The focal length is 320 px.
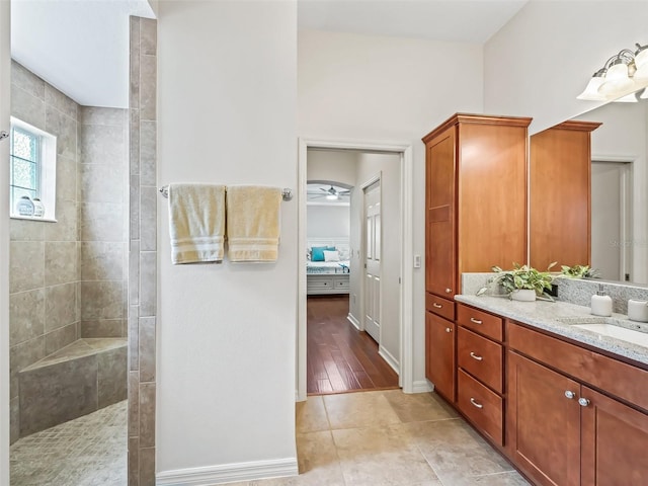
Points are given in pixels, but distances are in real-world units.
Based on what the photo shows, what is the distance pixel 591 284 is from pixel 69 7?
3.09 m

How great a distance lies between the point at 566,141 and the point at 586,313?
3.62 ft

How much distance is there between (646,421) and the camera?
41.9 inches

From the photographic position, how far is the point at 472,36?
2658 mm

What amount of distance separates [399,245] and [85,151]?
281 centimetres

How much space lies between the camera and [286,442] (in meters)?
1.70

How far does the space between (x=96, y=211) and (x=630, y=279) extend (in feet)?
12.0

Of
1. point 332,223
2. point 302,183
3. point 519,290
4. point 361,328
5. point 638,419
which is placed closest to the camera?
point 638,419

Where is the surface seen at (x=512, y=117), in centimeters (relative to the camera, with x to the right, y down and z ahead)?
(133, -88, 223)

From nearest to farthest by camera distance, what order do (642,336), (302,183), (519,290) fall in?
(642,336), (519,290), (302,183)

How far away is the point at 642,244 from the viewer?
1616mm

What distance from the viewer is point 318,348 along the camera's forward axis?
3734mm

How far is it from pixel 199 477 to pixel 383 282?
248cm

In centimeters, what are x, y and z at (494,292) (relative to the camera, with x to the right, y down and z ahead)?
(119, 34, 220)

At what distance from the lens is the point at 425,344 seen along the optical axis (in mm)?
2678

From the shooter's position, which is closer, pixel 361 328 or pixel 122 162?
pixel 122 162

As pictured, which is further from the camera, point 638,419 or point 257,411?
point 257,411

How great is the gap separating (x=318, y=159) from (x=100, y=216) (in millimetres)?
2825

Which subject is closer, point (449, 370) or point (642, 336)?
point (642, 336)

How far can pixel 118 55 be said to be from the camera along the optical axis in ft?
6.18

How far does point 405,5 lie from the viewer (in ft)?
7.54

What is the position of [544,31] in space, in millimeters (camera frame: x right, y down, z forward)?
(1531, -1468, 2203)

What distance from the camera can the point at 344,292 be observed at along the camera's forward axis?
7.30 metres
